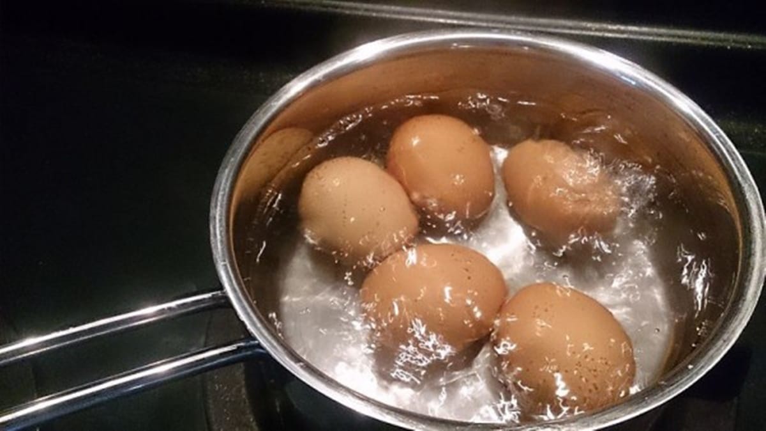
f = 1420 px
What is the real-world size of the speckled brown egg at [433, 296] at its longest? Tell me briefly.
Best guess, 0.055 m.
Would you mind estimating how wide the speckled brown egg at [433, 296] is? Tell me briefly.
Approximately 0.038 m.
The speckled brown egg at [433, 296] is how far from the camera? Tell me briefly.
0.540 m.
